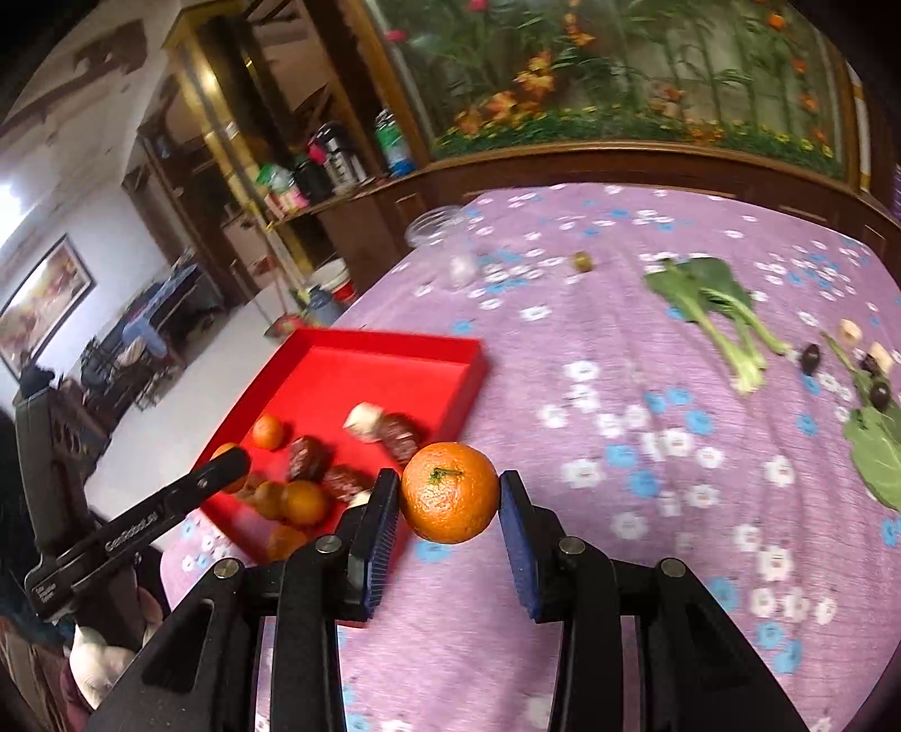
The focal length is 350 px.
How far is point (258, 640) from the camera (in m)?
0.055
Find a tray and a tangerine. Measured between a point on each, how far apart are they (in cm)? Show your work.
Tray: pixel (429, 379), depth ≈ 31.2 cm
Tangerine: pixel (449, 486), depth ≈ 10.9 cm
Offset across the image ≈ 4.2 cm
Depth offset = 31.2 − 10.9 = 20.3 cm
Distance = √(offset across the image² + depth offset²) = √(4.2² + 20.3²) = 20.7 cm
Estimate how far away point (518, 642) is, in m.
0.152
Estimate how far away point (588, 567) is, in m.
0.070
